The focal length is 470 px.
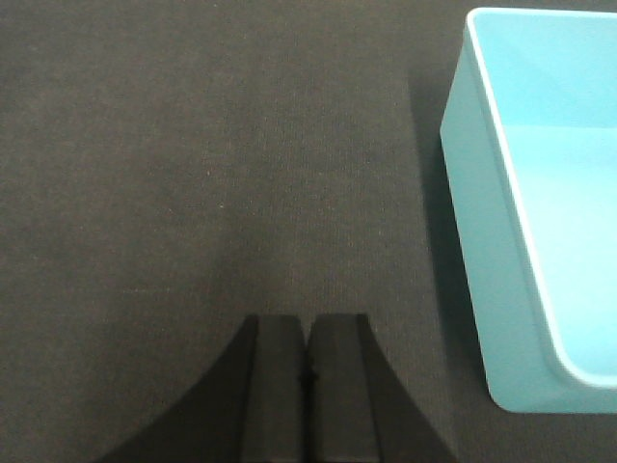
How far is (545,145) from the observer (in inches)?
15.32

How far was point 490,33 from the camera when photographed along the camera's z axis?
0.323 metres

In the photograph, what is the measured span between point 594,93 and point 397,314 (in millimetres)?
229

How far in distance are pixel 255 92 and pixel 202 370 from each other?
0.232 meters

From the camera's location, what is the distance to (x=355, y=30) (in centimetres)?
45.9

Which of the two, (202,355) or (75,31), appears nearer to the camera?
(202,355)

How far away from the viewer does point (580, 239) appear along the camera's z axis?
0.347 metres

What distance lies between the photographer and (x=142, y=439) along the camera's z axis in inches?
2.70

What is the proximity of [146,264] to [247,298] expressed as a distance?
0.233 ft

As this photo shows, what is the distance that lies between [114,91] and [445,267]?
29.5 centimetres

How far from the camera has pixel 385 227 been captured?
34.2cm

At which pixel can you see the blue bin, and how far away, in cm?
(540,222), 35.4 cm

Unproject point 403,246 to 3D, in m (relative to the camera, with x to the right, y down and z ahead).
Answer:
(0.074, 0.025, 0.334)

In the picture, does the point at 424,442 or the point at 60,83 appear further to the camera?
the point at 60,83

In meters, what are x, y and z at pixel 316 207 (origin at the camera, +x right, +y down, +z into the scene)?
(0.014, -0.002, 0.347)

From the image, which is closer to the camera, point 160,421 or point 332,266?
point 160,421

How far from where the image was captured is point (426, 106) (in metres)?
0.409

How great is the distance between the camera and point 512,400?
0.845 ft
